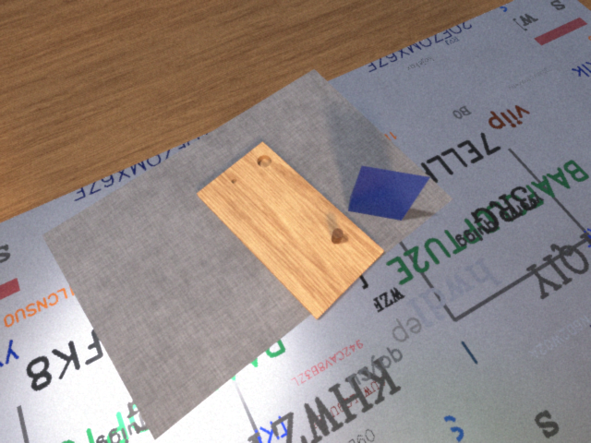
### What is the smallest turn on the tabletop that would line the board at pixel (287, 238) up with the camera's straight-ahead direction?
around 43 degrees

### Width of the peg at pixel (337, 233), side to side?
around 1.0 centimeters

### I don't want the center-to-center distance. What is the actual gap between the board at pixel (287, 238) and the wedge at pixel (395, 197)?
around 1.0 centimeters

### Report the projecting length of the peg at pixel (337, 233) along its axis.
around 1.8 centimeters

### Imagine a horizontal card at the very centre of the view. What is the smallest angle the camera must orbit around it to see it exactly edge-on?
around 67 degrees

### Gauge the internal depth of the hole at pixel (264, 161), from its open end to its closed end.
around 0.8 centimeters

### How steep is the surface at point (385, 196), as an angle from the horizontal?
around 90 degrees

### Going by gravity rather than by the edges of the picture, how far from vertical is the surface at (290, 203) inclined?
around 90 degrees

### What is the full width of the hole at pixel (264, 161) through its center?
around 1.6 centimeters

